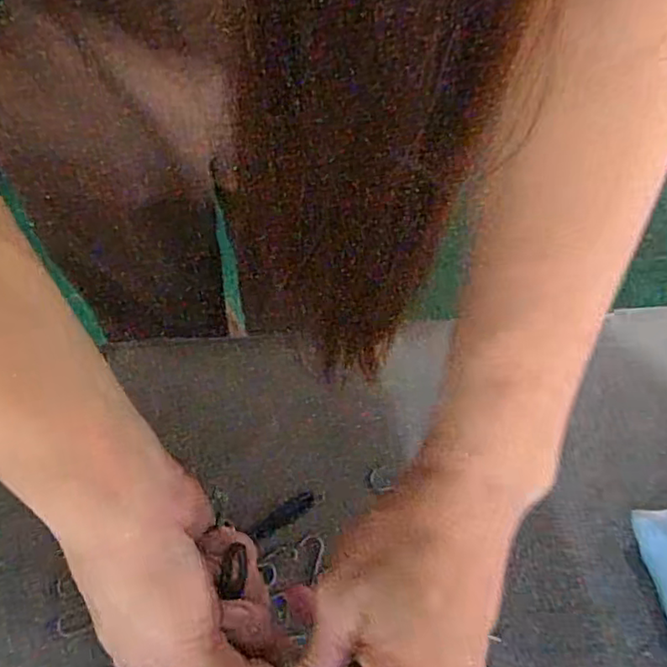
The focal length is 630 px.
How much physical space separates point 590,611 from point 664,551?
50 millimetres

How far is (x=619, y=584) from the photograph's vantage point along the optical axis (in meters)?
0.347

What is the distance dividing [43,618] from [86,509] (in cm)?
16.6

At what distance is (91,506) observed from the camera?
20.7 centimetres

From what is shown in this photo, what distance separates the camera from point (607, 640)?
0.330m

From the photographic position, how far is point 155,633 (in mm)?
209

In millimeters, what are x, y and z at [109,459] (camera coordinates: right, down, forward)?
(-80, 45, 215)

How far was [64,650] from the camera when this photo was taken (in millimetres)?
314

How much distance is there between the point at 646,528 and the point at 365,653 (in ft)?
0.689

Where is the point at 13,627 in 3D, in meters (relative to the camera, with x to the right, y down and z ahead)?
(-0.174, 0.160, 0.318)

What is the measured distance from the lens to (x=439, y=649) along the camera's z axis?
8.06 inches

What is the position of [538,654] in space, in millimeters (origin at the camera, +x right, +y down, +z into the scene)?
(106, 168, 328)

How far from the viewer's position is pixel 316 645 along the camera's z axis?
0.219 metres

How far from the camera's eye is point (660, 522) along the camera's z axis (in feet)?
1.134

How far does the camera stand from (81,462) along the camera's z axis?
211 mm

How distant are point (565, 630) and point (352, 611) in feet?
0.579

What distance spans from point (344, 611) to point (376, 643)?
16 mm
